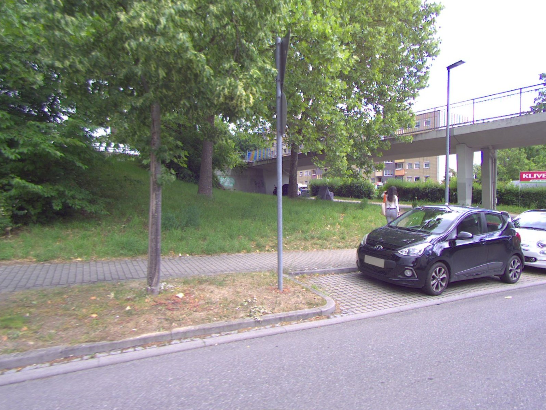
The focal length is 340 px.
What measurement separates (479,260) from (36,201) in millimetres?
9997

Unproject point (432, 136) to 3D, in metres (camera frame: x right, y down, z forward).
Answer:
(8.79, -3.62, 18.45)

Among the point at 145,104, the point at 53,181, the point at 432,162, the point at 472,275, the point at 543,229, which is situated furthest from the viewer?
the point at 432,162

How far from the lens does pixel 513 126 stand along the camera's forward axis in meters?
15.5

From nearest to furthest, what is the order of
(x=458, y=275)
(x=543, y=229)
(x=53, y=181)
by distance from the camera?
(x=458, y=275)
(x=543, y=229)
(x=53, y=181)

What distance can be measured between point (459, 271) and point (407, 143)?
1541 cm

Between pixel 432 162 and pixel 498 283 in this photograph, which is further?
pixel 432 162

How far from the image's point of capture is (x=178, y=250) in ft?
24.6

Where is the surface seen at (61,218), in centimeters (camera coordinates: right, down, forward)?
(-570, 34, 911)

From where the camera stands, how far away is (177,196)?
514 inches

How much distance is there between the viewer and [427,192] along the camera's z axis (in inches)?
1033

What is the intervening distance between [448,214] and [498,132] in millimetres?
11212

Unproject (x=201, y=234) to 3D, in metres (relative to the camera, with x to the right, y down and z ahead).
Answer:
(-1.85, 0.74, 8.75)

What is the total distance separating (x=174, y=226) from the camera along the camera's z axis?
9281 mm

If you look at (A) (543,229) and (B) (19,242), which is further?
(A) (543,229)

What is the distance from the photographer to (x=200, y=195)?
14.1m

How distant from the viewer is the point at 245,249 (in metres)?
8.10

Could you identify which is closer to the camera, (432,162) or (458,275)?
(458,275)

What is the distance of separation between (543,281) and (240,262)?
636cm

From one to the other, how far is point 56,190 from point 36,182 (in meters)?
0.86

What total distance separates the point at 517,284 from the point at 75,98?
802 centimetres

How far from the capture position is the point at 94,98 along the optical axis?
163 inches

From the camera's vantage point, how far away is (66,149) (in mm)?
8837
